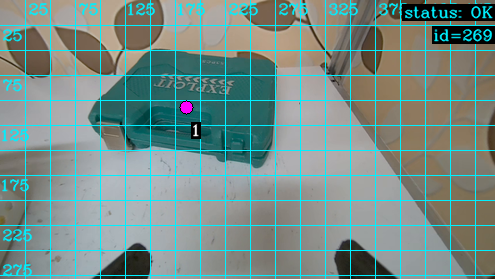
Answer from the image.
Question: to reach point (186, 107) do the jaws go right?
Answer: No.

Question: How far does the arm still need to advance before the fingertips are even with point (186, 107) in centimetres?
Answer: 19.3

